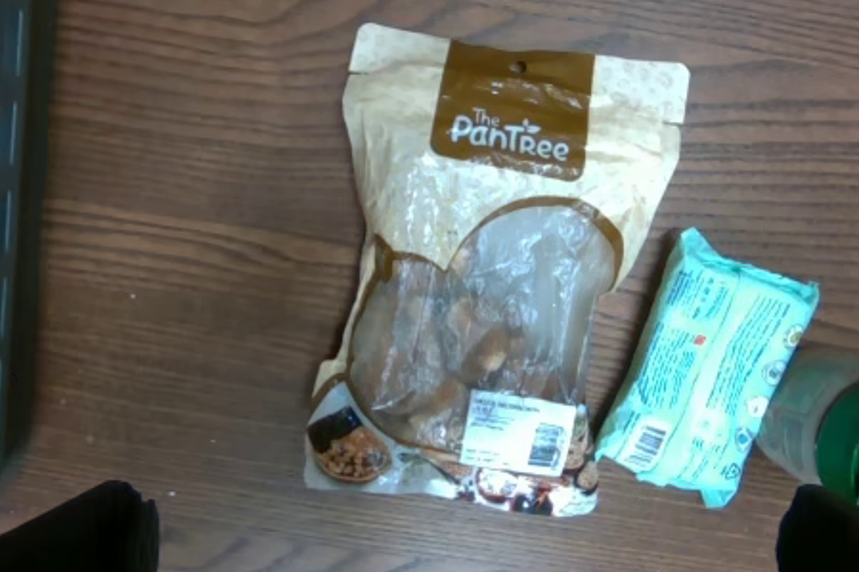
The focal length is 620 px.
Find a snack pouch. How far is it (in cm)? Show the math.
Location: (515, 144)
Edges: (464, 498), (520, 52)
Apparent size = √((520 − 464)² + (498 − 52)²) = 450 px
Actual size ≈ 21.4 cm
Depth = focal length × actual size / apparent size = 620 × 21.4 / 450 = 29.5 cm
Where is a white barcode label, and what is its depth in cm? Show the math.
Location: (519, 429)
Edges: (467, 426), (568, 443)
Apparent size = √((568 − 467)² + (443 − 426)²) = 102 px
Actual size ≈ 4.8 cm
Depth = focal length × actual size / apparent size = 620 × 4.8 / 102 = 29.2 cm
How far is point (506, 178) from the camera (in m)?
0.28
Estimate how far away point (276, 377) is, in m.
0.32
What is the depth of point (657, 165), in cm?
28.5
